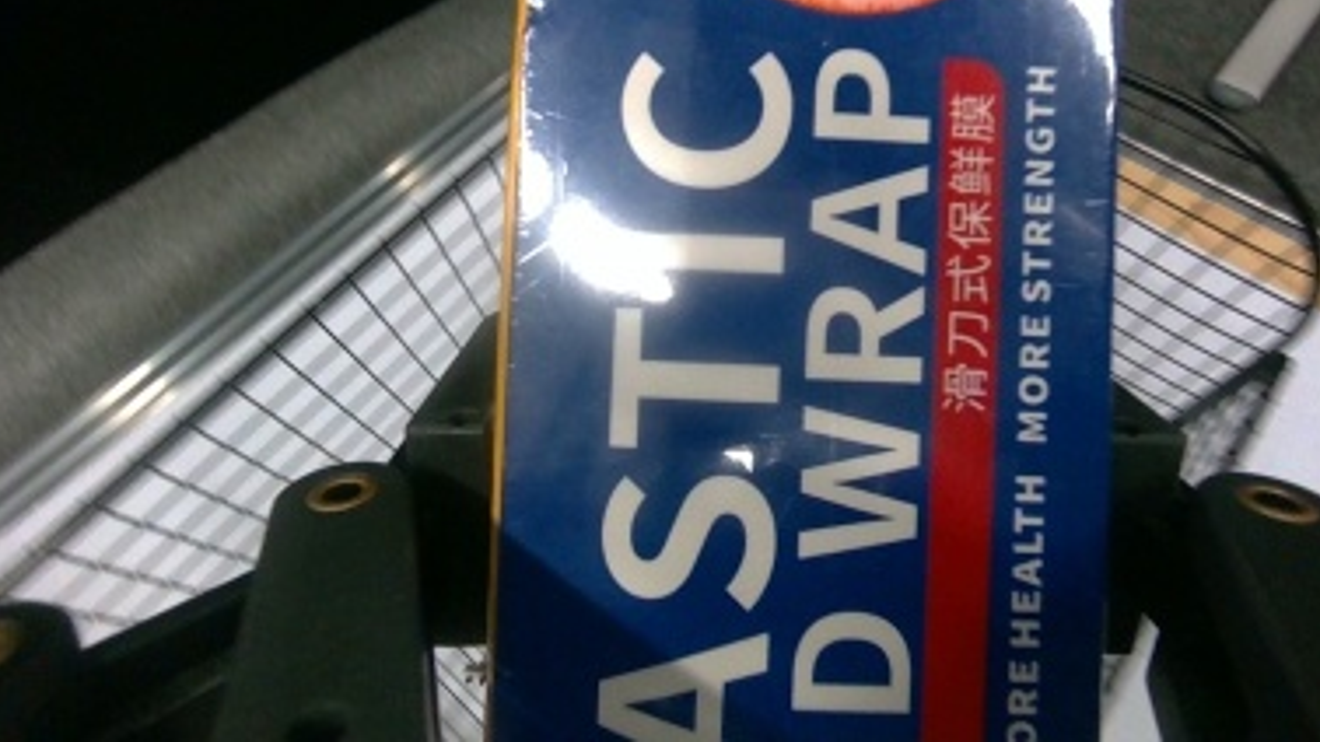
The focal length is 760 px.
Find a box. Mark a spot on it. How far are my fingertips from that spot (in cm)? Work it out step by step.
Where the fingertips would meet: at (738, 365), depth ≈ 11.2 cm
Box: at (814, 337), depth ≈ 5.7 cm
Ahead = object depth − fingertip depth = 5.7 − 11.2 = -5.5 cm
Right of the fingertips ≈ 0.1 cm
Down from the fingertips ≈ -0.5 cm
Distance = √(ahead² + right² + down²) = √((-5.5)² + 0.1² + (-0.5)²) = 5.5 cm
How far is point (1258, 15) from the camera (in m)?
1.27
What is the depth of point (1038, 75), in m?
0.06
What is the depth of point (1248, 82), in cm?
115.2
